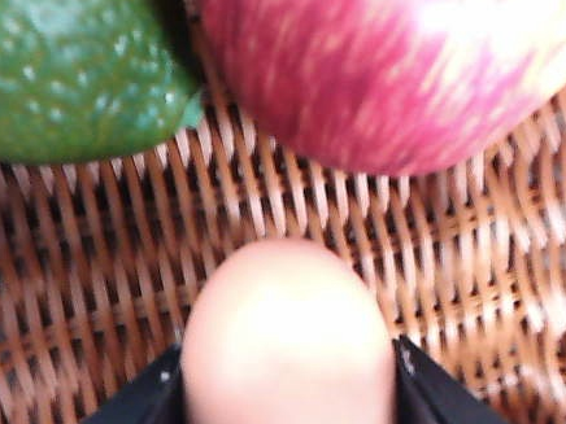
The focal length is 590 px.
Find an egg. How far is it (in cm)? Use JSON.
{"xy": [288, 354], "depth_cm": 10.1}
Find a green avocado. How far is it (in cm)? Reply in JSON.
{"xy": [29, 42], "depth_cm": 8.8}
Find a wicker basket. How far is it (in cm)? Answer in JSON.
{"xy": [534, 263], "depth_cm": 14.7}
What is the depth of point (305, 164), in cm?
14.4
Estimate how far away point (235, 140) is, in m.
0.141
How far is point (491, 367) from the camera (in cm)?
15.3
